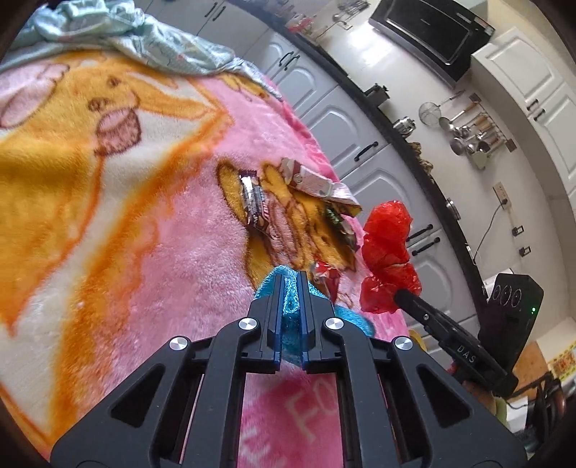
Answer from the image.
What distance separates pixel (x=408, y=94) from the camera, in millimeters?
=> Roughly 1127 millimeters.
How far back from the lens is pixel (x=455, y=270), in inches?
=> The camera is 26.0 inches from pixel (x=455, y=270).
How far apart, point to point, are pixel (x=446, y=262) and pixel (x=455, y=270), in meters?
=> About 0.053 meters apart.
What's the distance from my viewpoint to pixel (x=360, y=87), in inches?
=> About 52.2 inches from the camera.
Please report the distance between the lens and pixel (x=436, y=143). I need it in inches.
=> 42.5 inches or so.
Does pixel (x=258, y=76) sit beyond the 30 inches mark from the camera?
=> no
